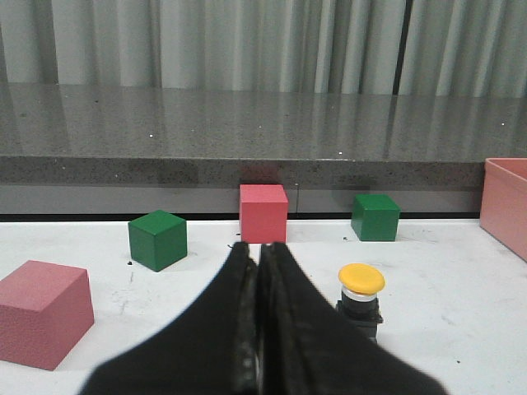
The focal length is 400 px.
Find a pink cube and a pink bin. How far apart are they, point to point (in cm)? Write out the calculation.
Pink cube: at (46, 310), depth ≈ 31.6 cm
Pink bin: at (504, 205), depth ≈ 54.2 cm
Offset across the image ≈ 49.3 cm
Depth offset = 54.2 − 31.6 = 22.6 cm
Total distance = √(offset across the image² + depth offset²) = √(49.3² + 22.6²) = 54.2 cm
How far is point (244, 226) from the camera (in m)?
0.520
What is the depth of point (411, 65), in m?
1.169
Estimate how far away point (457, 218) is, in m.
0.631
